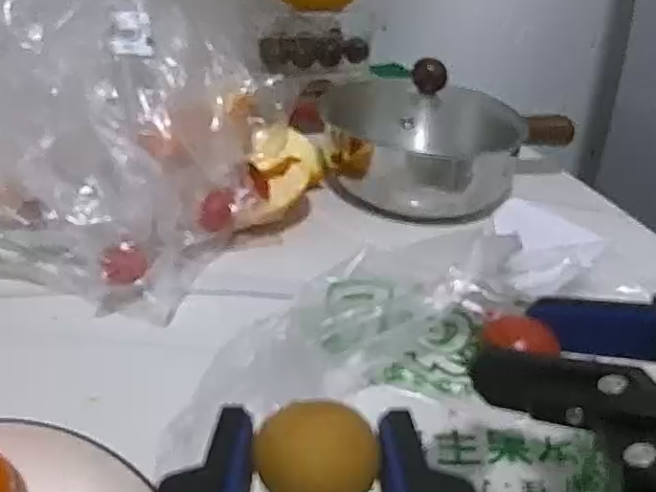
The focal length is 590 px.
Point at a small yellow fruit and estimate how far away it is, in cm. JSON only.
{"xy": [312, 451], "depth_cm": 11.1}
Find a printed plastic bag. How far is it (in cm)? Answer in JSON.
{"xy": [46, 114], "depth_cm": 29.9}
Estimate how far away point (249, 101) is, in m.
0.467
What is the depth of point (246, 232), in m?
0.411
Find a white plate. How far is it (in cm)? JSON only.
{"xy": [56, 464], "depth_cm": 21.8}
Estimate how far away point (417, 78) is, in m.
0.417
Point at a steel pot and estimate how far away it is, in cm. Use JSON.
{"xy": [423, 148], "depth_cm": 39.8}
